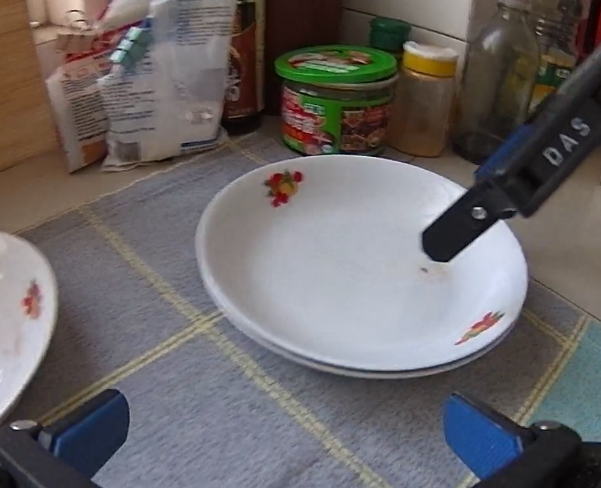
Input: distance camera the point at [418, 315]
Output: 263 mm
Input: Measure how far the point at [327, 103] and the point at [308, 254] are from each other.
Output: 140 mm
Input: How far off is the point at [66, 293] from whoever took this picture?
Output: 271 mm
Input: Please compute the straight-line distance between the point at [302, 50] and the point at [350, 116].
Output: 99 mm
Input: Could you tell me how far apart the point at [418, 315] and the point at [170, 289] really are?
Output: 143 mm
